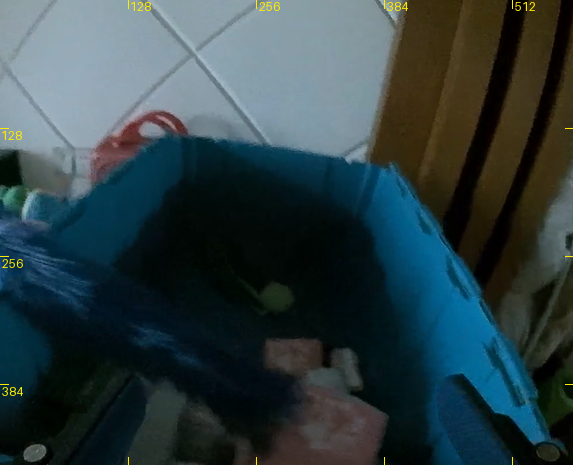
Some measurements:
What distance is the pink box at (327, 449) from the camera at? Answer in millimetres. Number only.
220
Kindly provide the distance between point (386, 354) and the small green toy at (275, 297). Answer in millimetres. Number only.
258
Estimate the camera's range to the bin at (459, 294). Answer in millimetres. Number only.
294
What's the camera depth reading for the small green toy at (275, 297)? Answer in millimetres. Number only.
623
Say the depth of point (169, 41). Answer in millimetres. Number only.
730
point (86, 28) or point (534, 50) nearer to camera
point (534, 50)
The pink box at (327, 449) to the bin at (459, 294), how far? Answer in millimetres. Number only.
179
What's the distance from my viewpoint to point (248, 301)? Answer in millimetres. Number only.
627
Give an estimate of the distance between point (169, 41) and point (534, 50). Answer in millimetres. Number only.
824
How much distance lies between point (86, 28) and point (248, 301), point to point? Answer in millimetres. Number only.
770
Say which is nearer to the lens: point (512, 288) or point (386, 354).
point (386, 354)
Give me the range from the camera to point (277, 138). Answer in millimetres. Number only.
815
